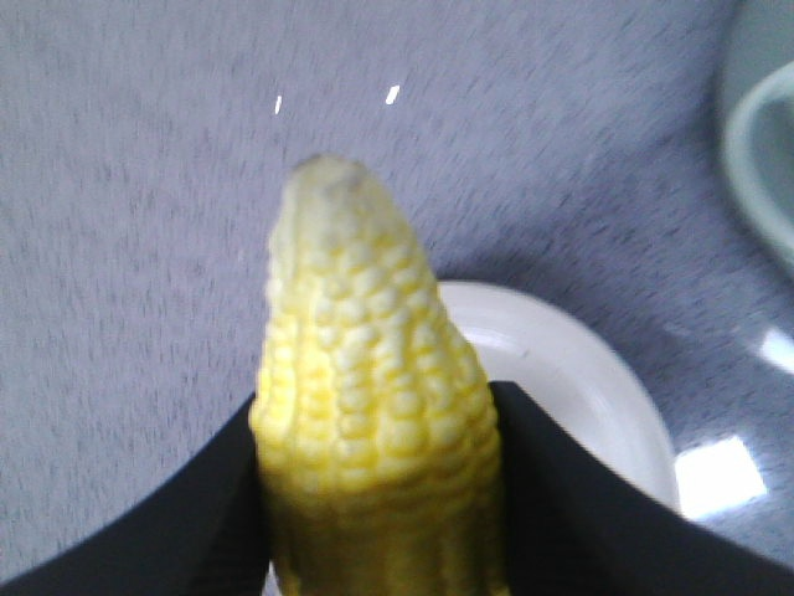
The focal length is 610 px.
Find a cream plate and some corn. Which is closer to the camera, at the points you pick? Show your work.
Cream plate: pixel (530, 344), depth ≈ 29.8 cm
Corn: pixel (374, 415), depth ≈ 8.6 cm
Comparison: 8.6 < 29.8
Closer to the camera: corn
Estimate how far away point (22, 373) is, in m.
0.405
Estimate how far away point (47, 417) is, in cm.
39.3
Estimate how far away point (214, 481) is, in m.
0.082
